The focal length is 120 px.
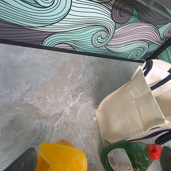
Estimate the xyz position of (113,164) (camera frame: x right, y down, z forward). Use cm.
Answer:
(8.4, 21.7, 36.7)

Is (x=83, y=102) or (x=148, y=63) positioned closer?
(x=148, y=63)

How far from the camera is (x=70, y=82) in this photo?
20.23 inches

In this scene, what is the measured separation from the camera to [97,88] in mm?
557

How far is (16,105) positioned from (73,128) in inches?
7.19

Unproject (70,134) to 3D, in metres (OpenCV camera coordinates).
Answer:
(-0.045, 0.148, 0.413)

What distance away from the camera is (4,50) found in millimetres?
463

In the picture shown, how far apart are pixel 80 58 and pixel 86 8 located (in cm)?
20.5

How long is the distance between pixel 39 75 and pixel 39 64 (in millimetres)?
49

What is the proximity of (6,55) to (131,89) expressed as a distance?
16.99 inches

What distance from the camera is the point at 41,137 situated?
37.8 cm

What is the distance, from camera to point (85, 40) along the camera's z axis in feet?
2.029

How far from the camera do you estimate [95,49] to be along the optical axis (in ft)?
2.270

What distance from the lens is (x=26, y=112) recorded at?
1.296 ft

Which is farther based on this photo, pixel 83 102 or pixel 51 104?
pixel 83 102

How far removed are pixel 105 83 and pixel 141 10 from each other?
0.373 metres

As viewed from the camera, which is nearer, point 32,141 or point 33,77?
point 32,141

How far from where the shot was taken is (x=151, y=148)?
0.910 ft

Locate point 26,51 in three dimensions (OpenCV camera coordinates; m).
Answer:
(-0.224, -0.122, 0.499)

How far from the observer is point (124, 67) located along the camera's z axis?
735 mm

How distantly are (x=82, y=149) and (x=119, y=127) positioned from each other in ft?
0.438

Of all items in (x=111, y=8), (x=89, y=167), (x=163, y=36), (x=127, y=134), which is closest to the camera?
(x=127, y=134)

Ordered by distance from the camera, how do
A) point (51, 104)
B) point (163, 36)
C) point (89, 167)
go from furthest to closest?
point (163, 36)
point (51, 104)
point (89, 167)
